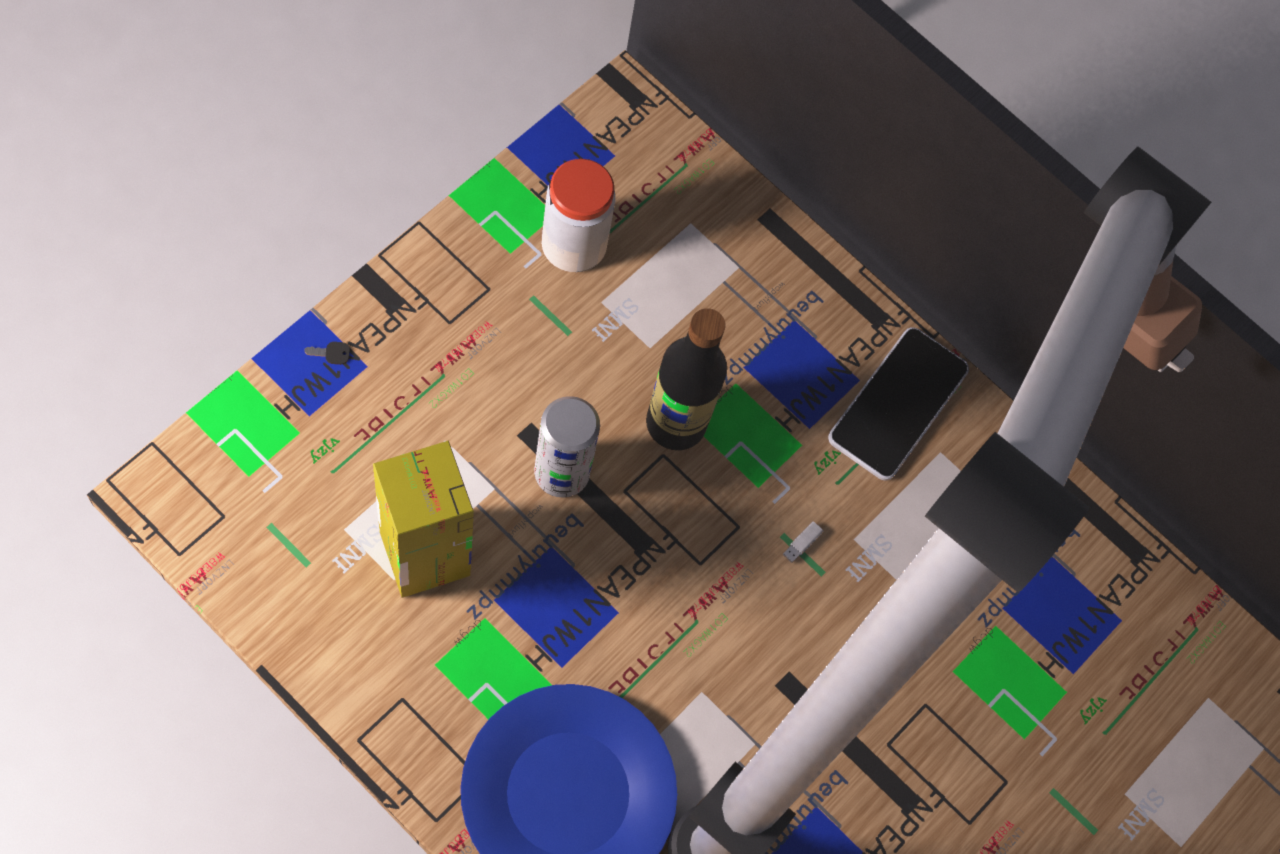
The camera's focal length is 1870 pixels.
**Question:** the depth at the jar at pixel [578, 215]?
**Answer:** Somewhere near 1.76 m.

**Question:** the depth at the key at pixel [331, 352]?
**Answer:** Somewhere near 1.81 m.

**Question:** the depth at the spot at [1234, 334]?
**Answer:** Somewhere near 1.56 m.

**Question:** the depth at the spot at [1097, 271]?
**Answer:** Somewhere near 1.18 m.

